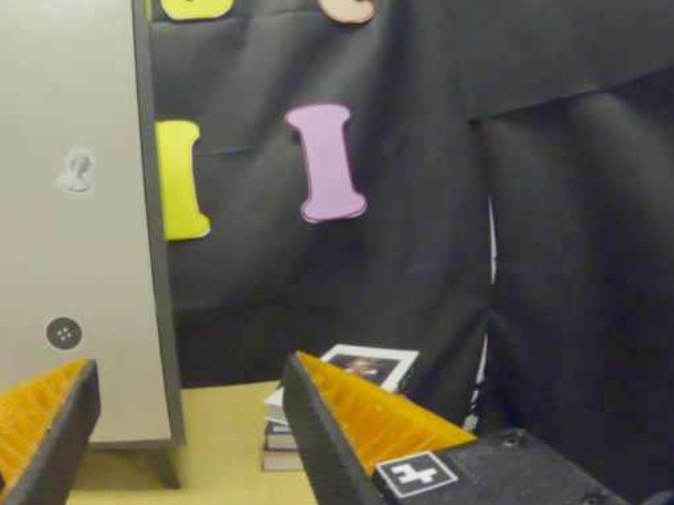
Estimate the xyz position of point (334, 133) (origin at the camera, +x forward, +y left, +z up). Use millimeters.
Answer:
(891, -3, 287)

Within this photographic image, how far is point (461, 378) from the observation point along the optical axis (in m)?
1.066

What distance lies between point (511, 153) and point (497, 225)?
18.7 centimetres

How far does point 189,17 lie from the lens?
31.39 inches

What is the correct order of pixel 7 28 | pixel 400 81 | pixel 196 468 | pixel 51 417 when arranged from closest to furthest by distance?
pixel 51 417 → pixel 7 28 → pixel 196 468 → pixel 400 81

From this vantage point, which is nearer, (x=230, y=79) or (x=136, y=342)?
(x=136, y=342)

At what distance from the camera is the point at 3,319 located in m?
0.316

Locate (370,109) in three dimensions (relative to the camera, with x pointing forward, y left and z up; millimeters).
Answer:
(918, -91, 356)

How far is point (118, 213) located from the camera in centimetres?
35.5

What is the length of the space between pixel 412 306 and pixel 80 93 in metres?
0.857

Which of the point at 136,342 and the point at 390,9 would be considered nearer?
the point at 136,342

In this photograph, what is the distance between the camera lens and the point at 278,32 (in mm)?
865

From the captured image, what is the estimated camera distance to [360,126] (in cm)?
91.4

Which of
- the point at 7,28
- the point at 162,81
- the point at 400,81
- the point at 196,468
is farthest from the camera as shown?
the point at 400,81

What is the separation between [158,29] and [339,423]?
98.3cm

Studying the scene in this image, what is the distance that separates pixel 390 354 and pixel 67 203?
59.7 cm

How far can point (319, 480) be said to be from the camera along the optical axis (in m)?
0.110

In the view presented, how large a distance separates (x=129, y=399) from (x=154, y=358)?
0.207ft

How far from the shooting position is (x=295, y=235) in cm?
90.1

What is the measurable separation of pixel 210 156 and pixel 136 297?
548 millimetres

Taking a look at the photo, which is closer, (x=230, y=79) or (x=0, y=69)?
(x=0, y=69)

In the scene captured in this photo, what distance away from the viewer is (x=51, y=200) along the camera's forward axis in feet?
1.061

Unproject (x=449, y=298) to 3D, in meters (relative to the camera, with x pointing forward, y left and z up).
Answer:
(1.011, -0.280, -0.128)
